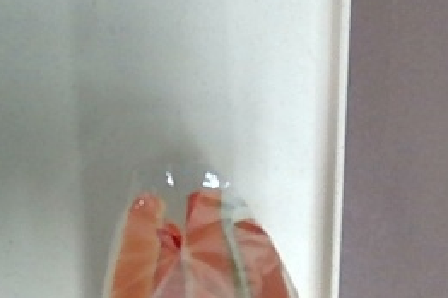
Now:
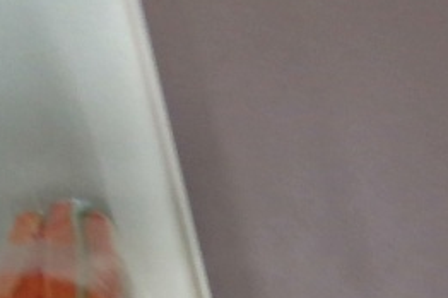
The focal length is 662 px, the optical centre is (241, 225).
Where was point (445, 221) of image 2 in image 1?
out of view
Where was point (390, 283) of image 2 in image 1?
out of view
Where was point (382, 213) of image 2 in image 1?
out of view
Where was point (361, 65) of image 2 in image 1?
out of view
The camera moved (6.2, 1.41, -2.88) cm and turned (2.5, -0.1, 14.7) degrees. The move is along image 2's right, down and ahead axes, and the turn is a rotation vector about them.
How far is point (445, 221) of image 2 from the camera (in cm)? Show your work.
In image 1: out of view, so can't triangulate
Depth ≈ 30.5 cm
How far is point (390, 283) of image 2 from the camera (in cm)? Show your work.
In image 1: out of view, so can't triangulate
Depth ≈ 30.5 cm
